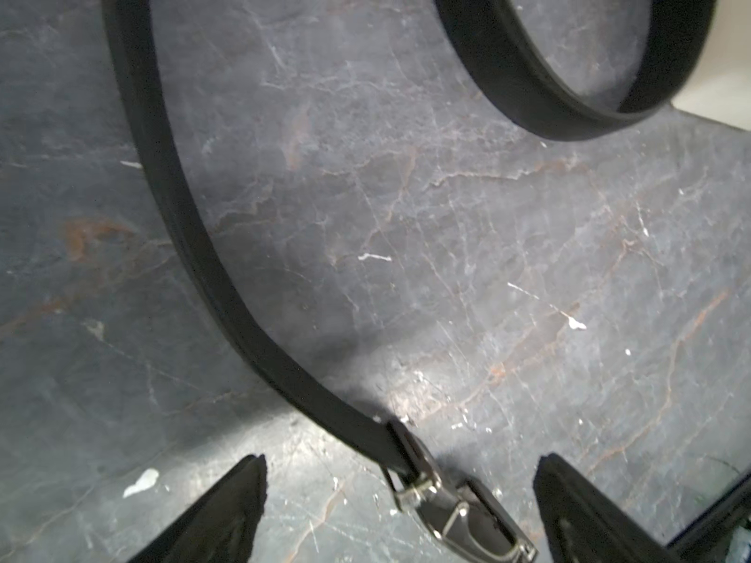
> tcp to the belt at (459, 511) along the approach axis, how far
(in centimeters) Digits only.
0.8
> Quick one: is the belt at (459, 511) leftward of the tool tip? Answer yes or no.
no
